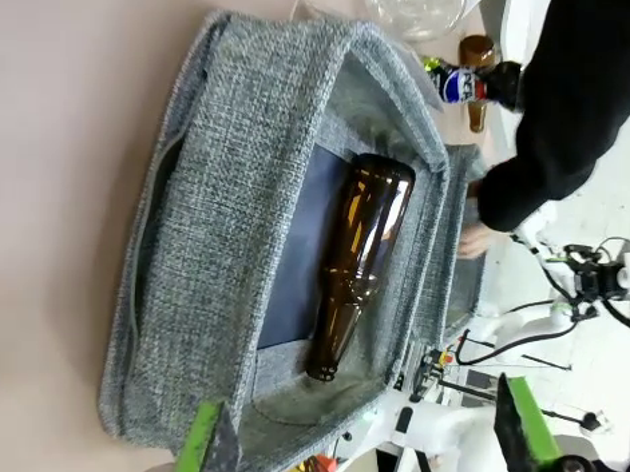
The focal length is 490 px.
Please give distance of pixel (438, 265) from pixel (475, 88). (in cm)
~18.8 centimeters
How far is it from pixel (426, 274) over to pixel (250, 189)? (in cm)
~32.2 centimeters
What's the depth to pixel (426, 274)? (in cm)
~47.1 centimeters
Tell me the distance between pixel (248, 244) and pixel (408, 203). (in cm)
~27.3 centimeters
